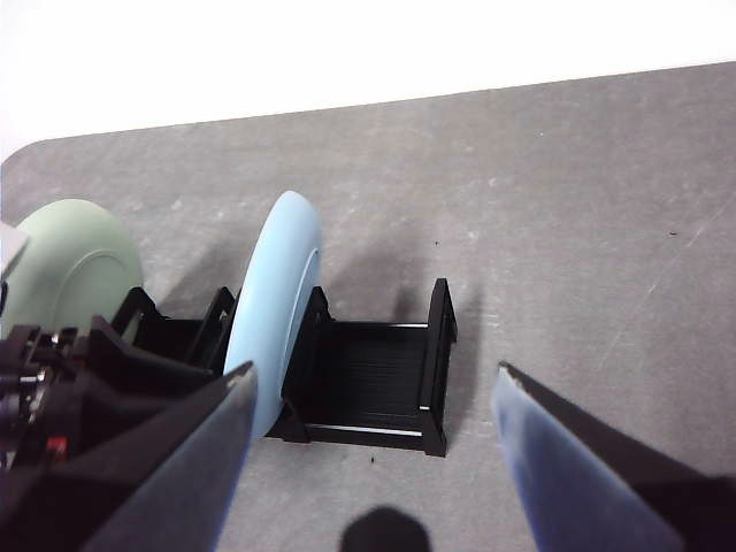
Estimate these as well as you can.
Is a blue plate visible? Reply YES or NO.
YES
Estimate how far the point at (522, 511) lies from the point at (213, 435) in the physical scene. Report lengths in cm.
roughly 33.1 centimetres
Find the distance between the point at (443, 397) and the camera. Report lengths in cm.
roughly 43.1 centimetres
